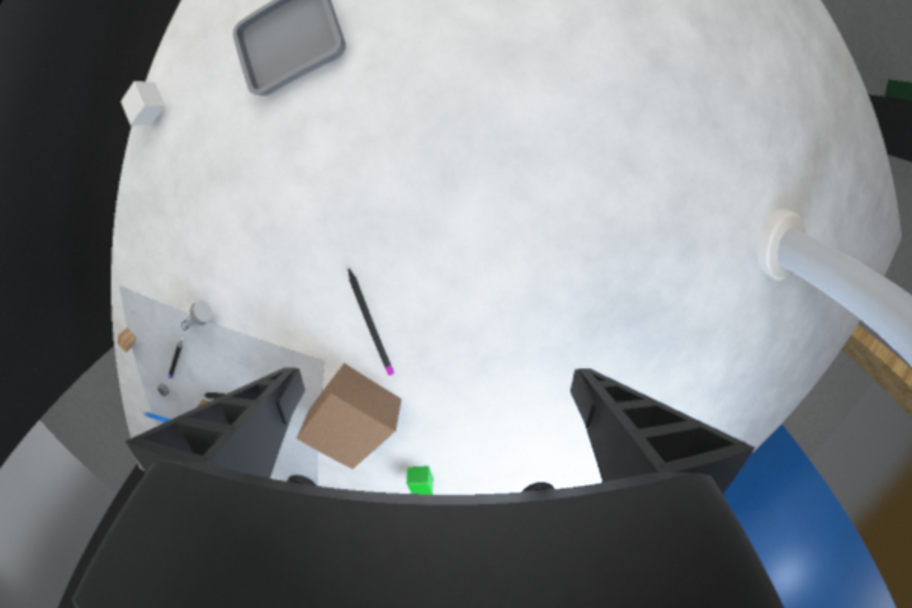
| move to the tray at (288, 38) in tool frame (cm) | left: 14.0; up: 19.3; forward: 21.2 |
| move to the block at (142, 103) in tool frame (cm) | left: 30.6; up: 16.9; forward: 18.3 |
| move to the box at (350, 418) in tool frame (cm) | left: 10.3; down: 18.2; forward: 17.7 |
| move to the spot at pixel (379, 3) in tool frame (cm) | left: 5.6; up: 21.3; forward: 21.3 |
| move to the cube at (419, 480) in tool frame (cm) | left: 4.3; down: 33.1; forward: 21.1 |
| sideways offset of the bolt at (198, 314) from fingertips (cm) | left: 28.5 |
| the pen at (370, 322) depth (cm) | 33.6 |
